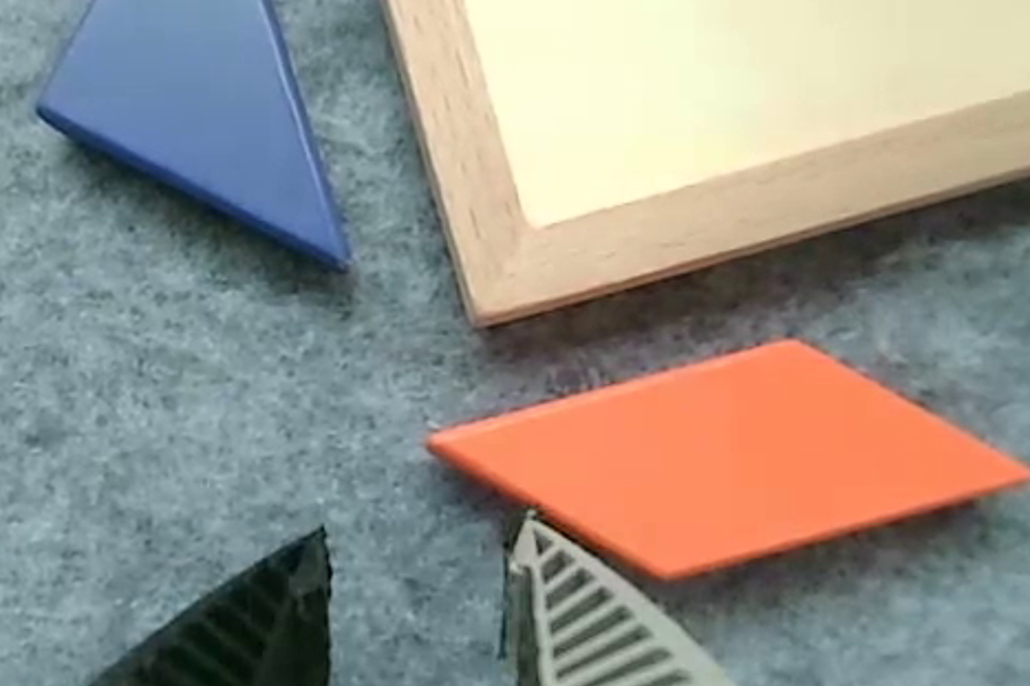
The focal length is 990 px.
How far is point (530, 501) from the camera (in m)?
0.12
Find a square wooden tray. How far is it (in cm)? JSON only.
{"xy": [669, 80], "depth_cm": 13.4}
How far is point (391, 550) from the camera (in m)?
0.13
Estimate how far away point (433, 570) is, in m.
0.13
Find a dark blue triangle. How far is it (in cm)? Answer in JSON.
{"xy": [173, 76], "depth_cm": 13.0}
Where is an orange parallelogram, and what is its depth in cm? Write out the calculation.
Pixel: (757, 451)
Edges: (704, 363), (756, 557)
Size in pixels = sqrt((756 - 704)^2 + (557 - 363)^2) = 201 px
Actual size: about 2.5 cm
Distance = focal length * actual size / size in pixels = 990 * 2.5 / 201 = 12.3 cm
